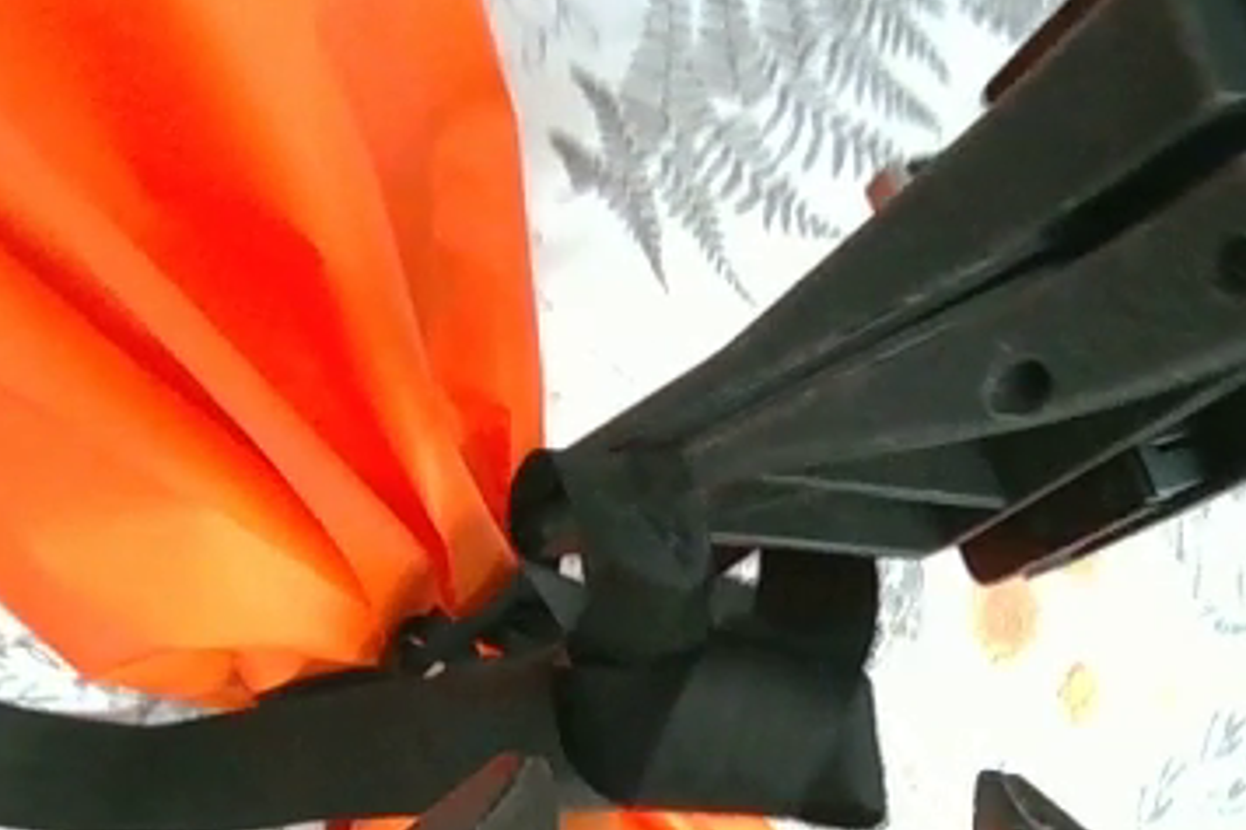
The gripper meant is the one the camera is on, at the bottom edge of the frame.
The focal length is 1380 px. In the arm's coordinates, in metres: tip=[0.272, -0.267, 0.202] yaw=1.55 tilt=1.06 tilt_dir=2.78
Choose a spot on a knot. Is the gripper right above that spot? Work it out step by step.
Knot: at (705, 719)
Spot straight below the gripper: (343, 769)
Error right in the image: about 0.025 m
Error up in the image: about 0.010 m
Image right, in the arm's axes = (cos(yaw), sin(yaw)) = (cos(1.55), sin(1.55)) = (0.021, 1.000)
Image up, in the arm's axes = (-sin(yaw), cos(yaw)) = (-1.000, 0.021)
Move = error right * image right + error up * image up = 0.025 * (0.021, 1.000) + 0.010 * (-1.000, 0.021) = (-0.009, 0.025) m
New position = tip + move = (0.272, -0.267) + (-0.009, 0.025) = (0.263, -0.242) m
Length of the move = sqrt((-0.009)^2 + 0.025^2) = 0.027 m
Lined up (within 0.02 m)? 0.027 >= 0.02, so no
